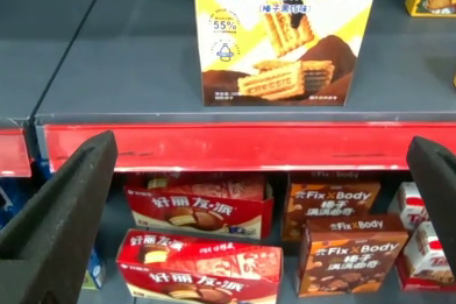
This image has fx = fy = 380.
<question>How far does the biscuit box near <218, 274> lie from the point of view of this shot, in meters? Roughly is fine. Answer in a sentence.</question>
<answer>The distance from the camera to the biscuit box near <218, 274> is 0.51 m.</answer>
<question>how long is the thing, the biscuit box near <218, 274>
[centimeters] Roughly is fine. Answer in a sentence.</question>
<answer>The overall length of the biscuit box near <218, 274> works out to 22 cm.</answer>
